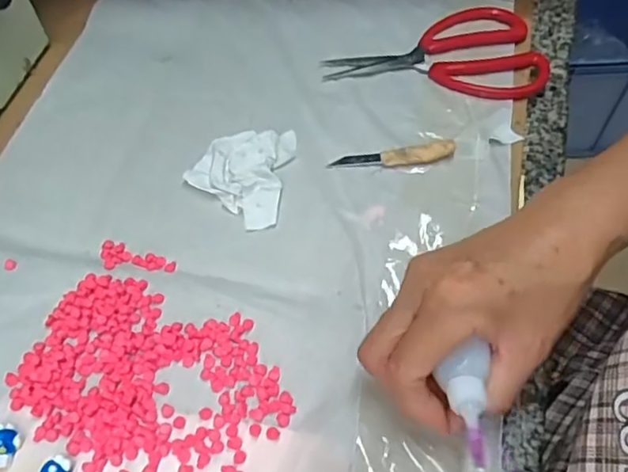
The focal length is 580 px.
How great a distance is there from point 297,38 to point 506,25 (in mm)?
170

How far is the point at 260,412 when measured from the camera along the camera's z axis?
1.014 ft

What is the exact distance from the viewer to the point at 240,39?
1.603 feet

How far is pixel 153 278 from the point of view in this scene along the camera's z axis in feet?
1.189

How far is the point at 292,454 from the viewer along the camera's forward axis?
298mm

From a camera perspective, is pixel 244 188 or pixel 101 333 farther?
pixel 244 188

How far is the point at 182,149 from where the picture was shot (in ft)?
1.369

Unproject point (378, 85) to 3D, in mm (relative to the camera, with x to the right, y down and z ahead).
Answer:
(49, -114, 442)

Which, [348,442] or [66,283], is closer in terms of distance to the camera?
[348,442]

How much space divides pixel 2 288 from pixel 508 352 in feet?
0.971

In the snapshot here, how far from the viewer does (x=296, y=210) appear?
38.3cm

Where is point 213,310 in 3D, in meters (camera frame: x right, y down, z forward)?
(-0.059, 0.044, 0.347)

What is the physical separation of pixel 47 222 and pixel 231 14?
0.236 m

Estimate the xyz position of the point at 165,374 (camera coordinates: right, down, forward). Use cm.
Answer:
(-8.3, 7.7, 32.6)

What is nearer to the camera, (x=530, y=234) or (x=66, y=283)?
(x=530, y=234)

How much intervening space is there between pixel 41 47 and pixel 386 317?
37.9 centimetres

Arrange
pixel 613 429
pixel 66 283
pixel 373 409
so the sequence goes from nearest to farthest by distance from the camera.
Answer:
pixel 613 429 < pixel 373 409 < pixel 66 283

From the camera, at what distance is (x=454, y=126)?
0.418 m

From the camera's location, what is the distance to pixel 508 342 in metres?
0.270

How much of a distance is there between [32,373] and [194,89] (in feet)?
0.785

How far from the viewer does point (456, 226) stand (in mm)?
373

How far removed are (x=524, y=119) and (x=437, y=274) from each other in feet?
0.687

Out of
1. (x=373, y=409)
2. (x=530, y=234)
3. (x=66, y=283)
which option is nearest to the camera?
(x=530, y=234)
